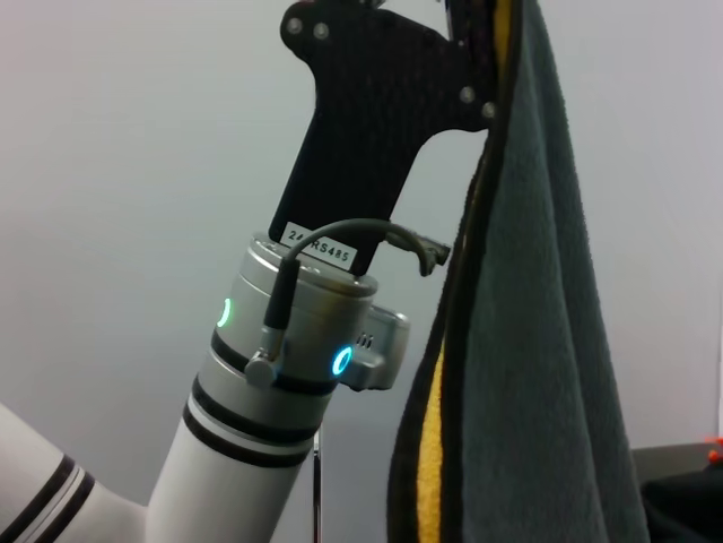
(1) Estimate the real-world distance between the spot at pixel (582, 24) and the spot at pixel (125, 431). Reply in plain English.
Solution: 0.538 m
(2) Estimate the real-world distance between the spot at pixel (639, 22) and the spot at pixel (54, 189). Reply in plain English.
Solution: 0.542 m
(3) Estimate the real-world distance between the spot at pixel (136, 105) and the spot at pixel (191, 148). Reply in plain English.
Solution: 0.057 m
